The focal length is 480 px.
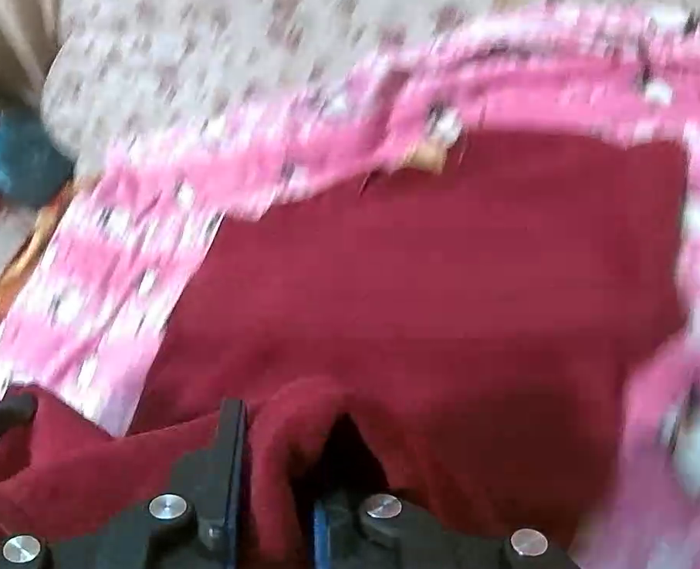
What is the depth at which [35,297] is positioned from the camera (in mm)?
542

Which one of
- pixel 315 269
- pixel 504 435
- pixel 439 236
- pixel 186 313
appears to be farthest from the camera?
pixel 186 313

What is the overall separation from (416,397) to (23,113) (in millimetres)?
1226

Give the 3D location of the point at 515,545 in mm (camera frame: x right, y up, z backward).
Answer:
(31, -45, -72)

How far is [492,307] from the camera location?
0.726 ft

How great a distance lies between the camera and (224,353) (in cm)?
31.2

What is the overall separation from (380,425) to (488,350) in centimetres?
12.9

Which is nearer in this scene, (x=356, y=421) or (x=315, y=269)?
(x=356, y=421)

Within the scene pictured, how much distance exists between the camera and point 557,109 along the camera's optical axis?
323mm

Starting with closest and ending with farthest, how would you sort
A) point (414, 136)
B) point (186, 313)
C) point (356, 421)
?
point (356, 421) → point (186, 313) → point (414, 136)

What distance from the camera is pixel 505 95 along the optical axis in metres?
0.353

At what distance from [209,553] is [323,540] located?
0.020 m

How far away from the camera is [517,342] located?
0.664 feet

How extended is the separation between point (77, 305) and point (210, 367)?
0.346 meters

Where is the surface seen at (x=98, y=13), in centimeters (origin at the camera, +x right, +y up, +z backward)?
(-37.1, 43.3, -58.1)

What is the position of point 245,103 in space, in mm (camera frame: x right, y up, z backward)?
(-115, 211, -515)

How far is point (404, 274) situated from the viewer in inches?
10.76

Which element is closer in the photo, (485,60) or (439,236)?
(439,236)

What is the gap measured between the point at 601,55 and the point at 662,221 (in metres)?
0.178

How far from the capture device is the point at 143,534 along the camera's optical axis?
6.6 centimetres

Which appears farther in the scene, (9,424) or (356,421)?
(9,424)

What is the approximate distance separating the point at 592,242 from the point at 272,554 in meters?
0.193

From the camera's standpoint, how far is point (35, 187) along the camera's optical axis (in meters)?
0.952
